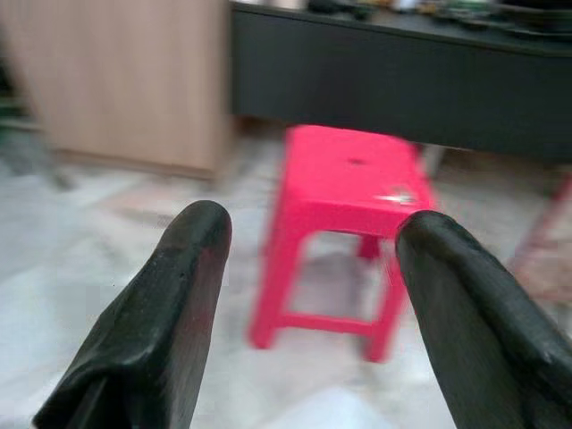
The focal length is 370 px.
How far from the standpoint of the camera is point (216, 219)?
0.100 m

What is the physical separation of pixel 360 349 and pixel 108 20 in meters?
1.075

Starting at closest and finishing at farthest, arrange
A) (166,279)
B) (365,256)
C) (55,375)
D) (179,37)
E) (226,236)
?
(166,279) → (226,236) → (55,375) → (179,37) → (365,256)

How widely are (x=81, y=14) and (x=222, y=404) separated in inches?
40.57

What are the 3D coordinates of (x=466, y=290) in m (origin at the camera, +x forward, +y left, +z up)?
(0.070, -0.034, -0.015)

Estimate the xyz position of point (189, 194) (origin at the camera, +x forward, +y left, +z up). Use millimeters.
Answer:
(1293, 348, 61)

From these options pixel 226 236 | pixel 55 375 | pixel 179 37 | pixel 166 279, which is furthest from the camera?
pixel 179 37

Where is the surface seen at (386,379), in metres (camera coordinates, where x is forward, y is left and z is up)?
(0.872, -0.237, -0.405)

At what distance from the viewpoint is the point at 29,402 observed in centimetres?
76.6

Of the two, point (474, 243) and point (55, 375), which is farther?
point (55, 375)

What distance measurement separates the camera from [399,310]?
785 mm

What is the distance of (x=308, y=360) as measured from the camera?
88.6 centimetres

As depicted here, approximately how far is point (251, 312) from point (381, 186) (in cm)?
50.0

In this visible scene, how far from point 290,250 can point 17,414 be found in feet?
2.165

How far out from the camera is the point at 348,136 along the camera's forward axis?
845 millimetres

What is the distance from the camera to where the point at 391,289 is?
74.9 centimetres

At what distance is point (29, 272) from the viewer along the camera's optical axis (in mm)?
971

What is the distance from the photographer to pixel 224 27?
1.085m

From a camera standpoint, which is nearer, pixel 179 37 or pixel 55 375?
pixel 55 375

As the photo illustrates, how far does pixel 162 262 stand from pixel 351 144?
0.781 metres

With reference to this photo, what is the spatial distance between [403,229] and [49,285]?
1087mm

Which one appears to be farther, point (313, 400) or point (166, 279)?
point (313, 400)

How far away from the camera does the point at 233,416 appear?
0.784 m
